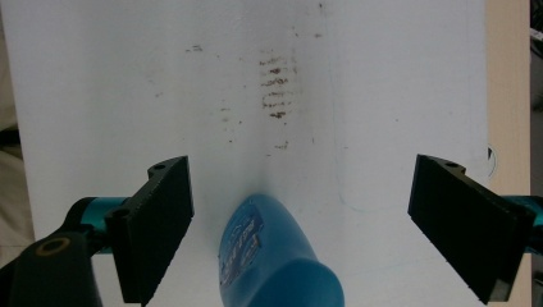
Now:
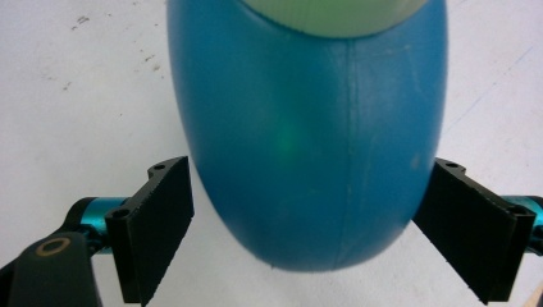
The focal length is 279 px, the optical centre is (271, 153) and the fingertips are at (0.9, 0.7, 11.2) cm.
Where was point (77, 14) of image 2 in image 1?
[196, 41]
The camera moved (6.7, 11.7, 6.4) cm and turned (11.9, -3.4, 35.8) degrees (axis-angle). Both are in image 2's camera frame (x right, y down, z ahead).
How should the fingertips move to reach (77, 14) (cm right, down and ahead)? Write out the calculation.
Match in image 1: (196, 41)
Lens distortion: small
Without the rotation = (196, 41) rotated by (-11.9, 3.4, -35.8) degrees = (184, 157)
Shift in y = 157 − 14 = 143 px
Pixels from centre = 157 − 153 = 4 px
Depth = (focal length × move down − pixels from centre × move ahead) ÷ shift = (279 × 11.7 − 4 × 6.4) ÷ 143 = (3264.3 − 25.6) ÷ 143 = 3238.7 ÷ 143 = 22.6 cm
Right of the camera = (x − centre x) × depth ÷ focal length = (77 − 271) × 22.6 ÷ 279 = -15.7 cm
Down from the camera = (y − centre y) × depth ÷ focal length = (14 − 153) × 22.6 ÷ 279 = -11.3 cm
Offset = (right, down, depth) − fingertips = (-15.7, -11.3, 22.6) − (0.9, 0.7, 11.2) = (-16.6, -12.0, 11.4) cm
Is that point where the fingertips would close? no
